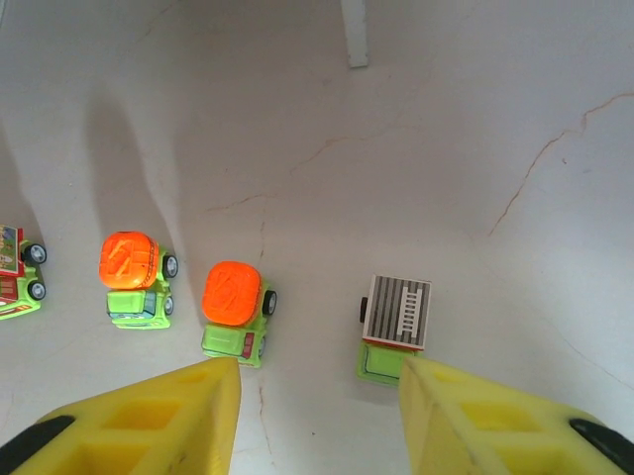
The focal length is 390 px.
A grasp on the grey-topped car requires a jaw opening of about 2.6 centimeters.
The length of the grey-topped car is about 4.8 centimeters.
